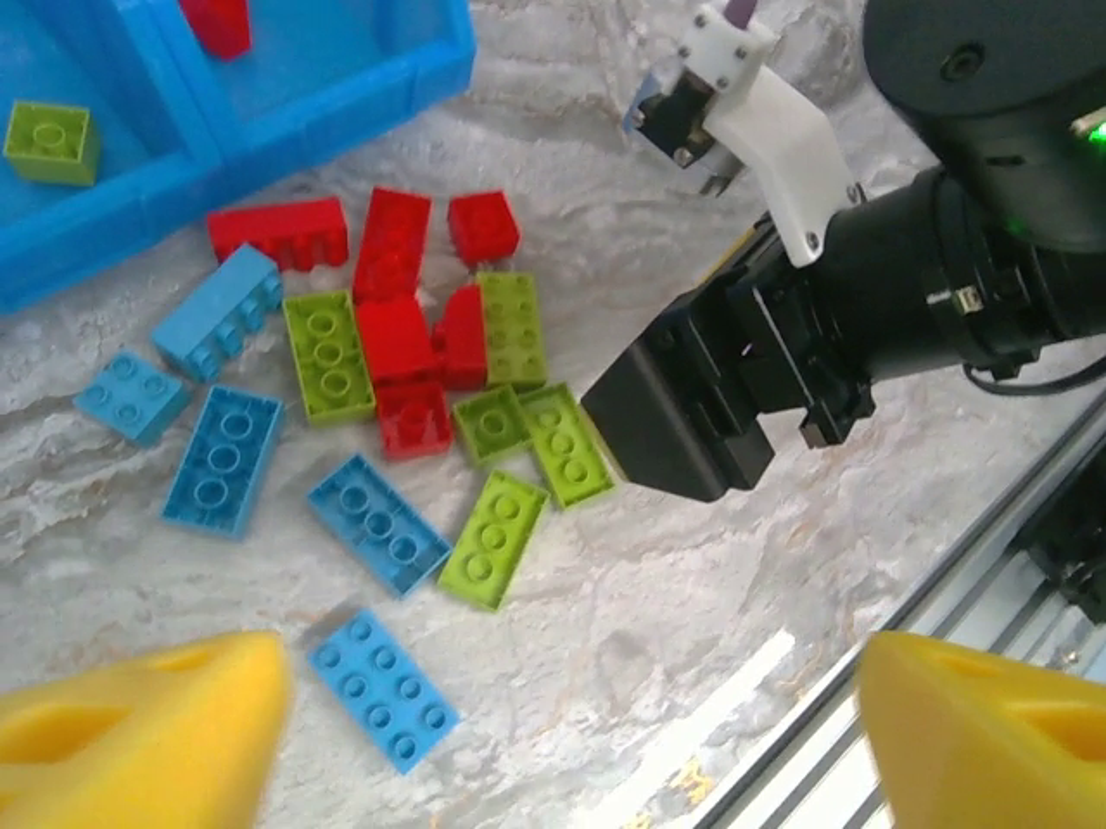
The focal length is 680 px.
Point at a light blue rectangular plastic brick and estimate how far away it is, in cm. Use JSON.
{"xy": [393, 700], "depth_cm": 28.3}
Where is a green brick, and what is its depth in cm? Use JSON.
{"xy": [477, 574], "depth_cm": 32.1}
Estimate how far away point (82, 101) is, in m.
0.357
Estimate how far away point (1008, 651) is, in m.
0.390
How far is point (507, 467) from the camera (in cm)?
35.2
